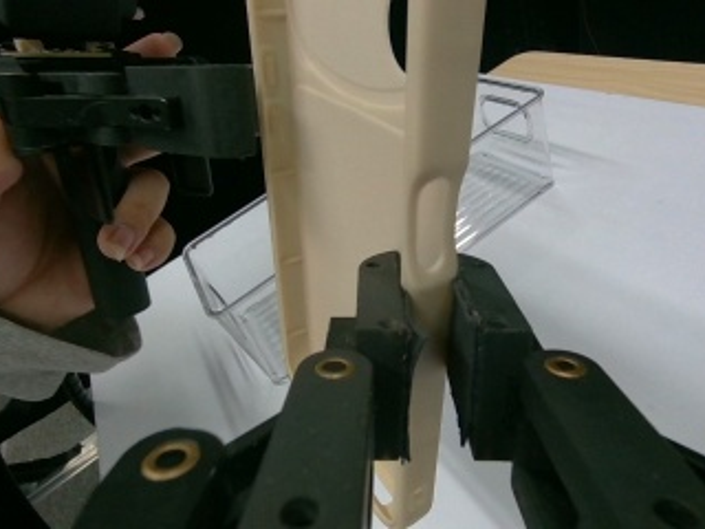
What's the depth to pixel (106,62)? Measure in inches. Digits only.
7.2
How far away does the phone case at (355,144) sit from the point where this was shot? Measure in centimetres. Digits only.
9.6
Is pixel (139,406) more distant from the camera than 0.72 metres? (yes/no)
No
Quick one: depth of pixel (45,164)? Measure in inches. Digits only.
7.9
